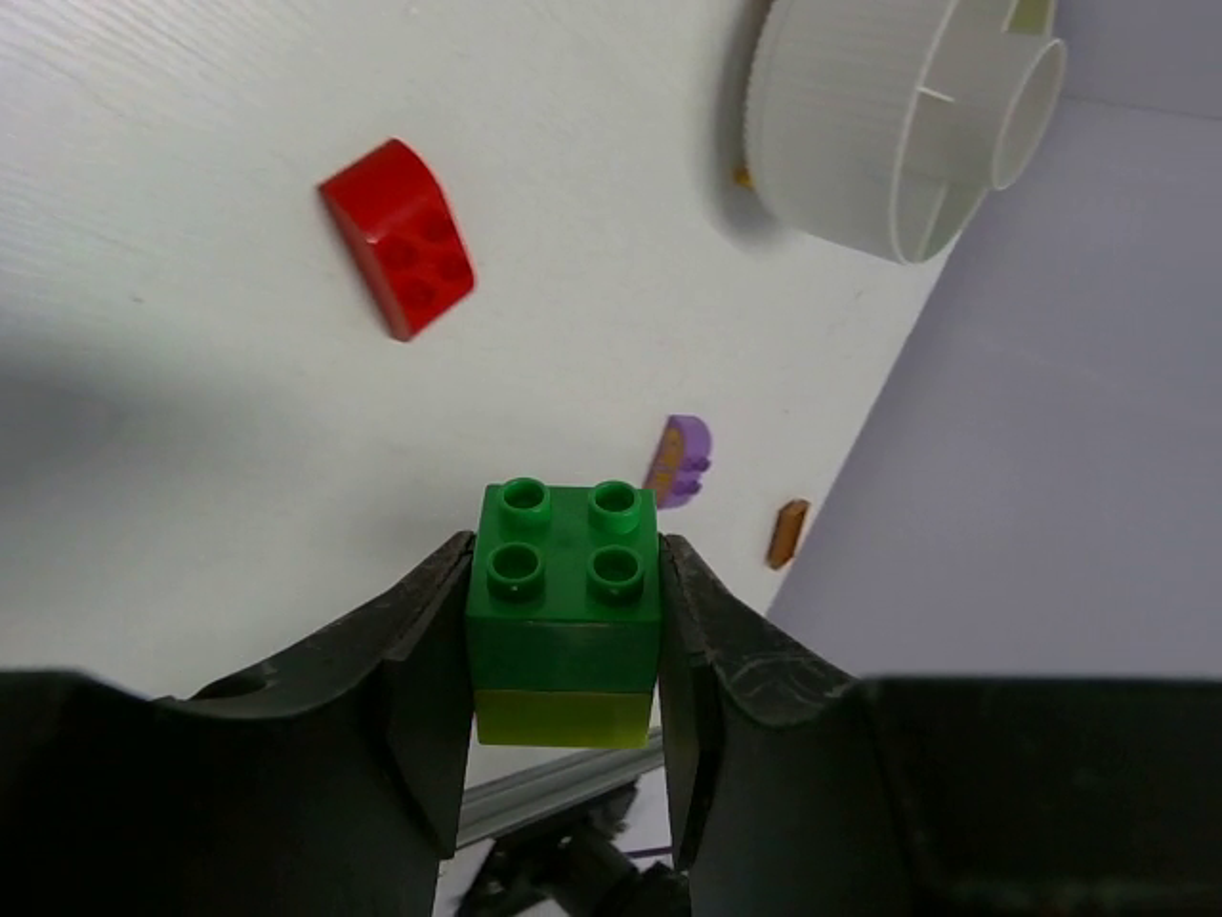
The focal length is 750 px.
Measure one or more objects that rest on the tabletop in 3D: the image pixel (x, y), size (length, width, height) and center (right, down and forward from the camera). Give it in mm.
red toy block: [388, 207]; [53, 34, 19]; [-71, -73, 249] mm

